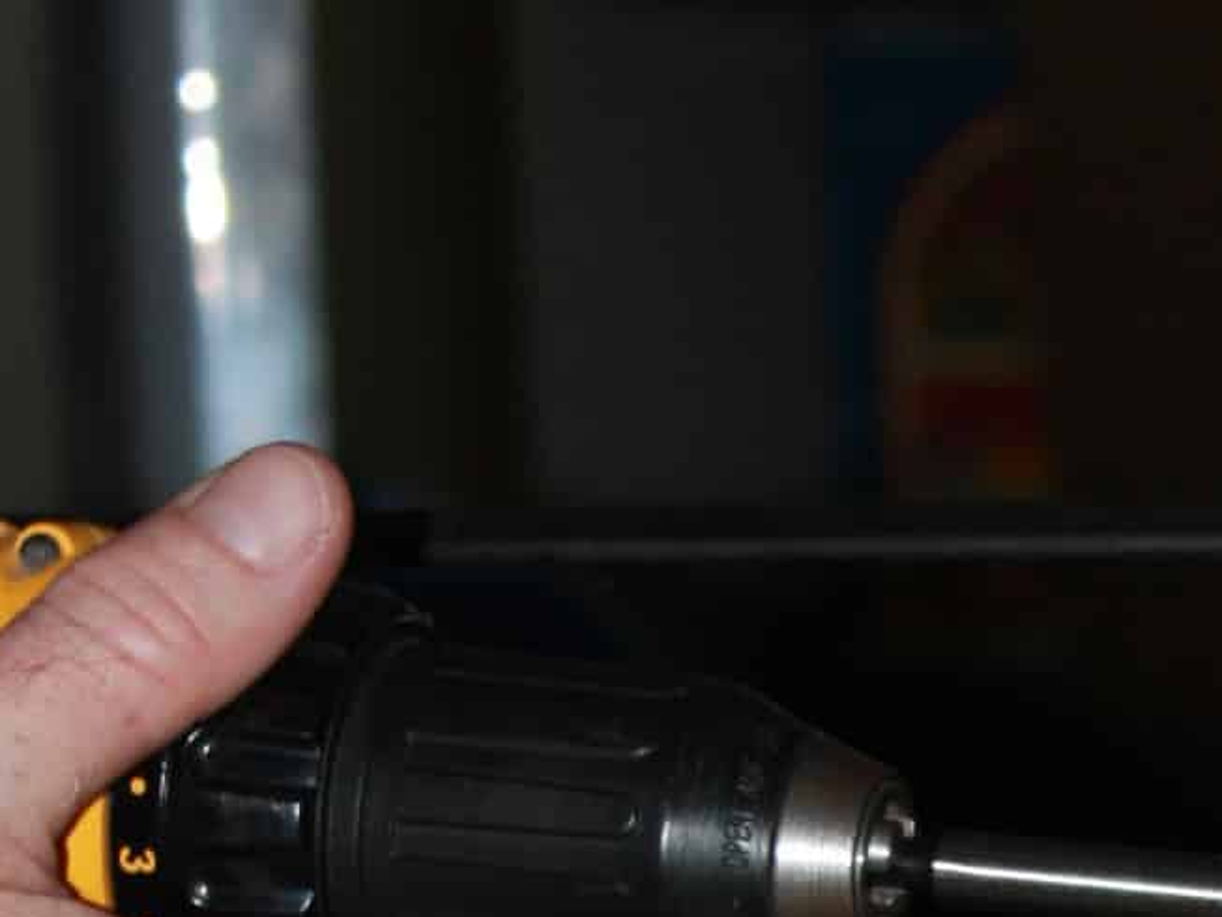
The drill chuck located at (x=509, y=831) is at a depth of 46.3 in.
The distance from the camera to pixel (x=322, y=886) comes out to 47.2 in.
Measured in 3D, the distance from the drill chuck located at (x=509, y=831) to pixel (x=259, y=375) is 22.6 in.
